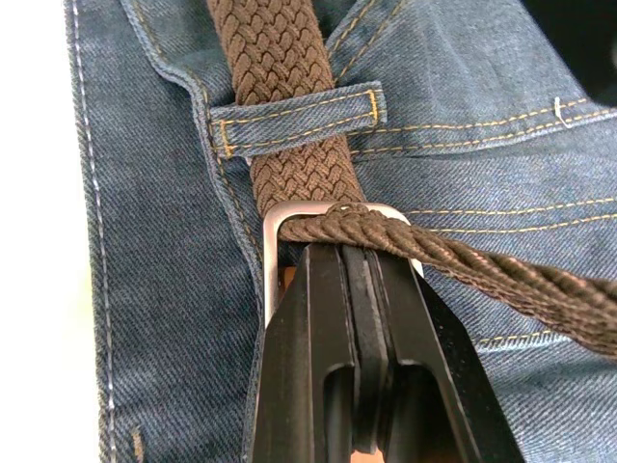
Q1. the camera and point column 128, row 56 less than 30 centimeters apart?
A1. Yep

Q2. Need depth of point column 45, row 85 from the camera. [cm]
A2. 11.7 centimeters

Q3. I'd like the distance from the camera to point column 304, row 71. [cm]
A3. 10.6 centimeters

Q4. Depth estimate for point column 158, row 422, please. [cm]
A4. 9.0 centimeters

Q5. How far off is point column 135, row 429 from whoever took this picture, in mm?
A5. 90 millimeters

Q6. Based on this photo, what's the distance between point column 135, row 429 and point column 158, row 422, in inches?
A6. 0.2 inches

